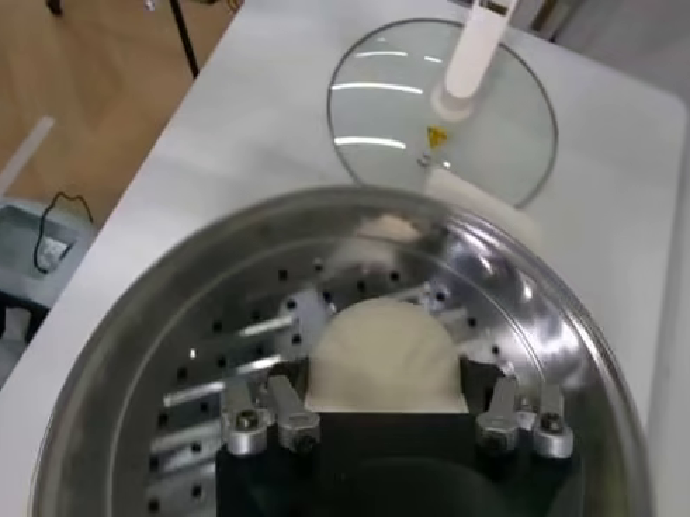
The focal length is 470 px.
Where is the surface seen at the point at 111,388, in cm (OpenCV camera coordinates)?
(-12.4, 6.9, 25.1)

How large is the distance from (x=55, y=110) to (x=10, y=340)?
79.0cm

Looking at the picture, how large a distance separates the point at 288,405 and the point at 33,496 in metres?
0.134

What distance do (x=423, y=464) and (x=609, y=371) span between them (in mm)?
163

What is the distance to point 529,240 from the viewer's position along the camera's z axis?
28.6 centimetres

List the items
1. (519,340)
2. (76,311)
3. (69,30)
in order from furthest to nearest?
(69,30)
(76,311)
(519,340)

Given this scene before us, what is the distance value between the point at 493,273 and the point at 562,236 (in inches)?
11.43

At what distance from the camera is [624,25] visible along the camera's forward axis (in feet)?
3.084

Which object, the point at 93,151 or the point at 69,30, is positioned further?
the point at 69,30

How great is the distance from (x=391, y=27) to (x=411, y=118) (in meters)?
0.144

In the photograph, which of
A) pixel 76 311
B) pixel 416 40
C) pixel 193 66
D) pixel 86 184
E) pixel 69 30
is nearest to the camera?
pixel 76 311

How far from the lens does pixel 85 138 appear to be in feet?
4.440

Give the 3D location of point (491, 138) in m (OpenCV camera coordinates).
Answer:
(0.179, -0.146, 0.563)

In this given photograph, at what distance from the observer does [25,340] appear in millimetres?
901

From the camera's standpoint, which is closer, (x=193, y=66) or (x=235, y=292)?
(x=235, y=292)

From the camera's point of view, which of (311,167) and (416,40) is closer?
(311,167)

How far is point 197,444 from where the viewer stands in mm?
282

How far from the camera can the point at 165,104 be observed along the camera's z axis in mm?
1415

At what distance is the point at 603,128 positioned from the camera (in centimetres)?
58.7

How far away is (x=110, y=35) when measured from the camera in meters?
1.481

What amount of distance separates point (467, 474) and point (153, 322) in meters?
0.206

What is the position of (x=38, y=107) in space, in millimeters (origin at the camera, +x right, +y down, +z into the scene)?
(-884, -435, 1375)

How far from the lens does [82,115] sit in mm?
1378
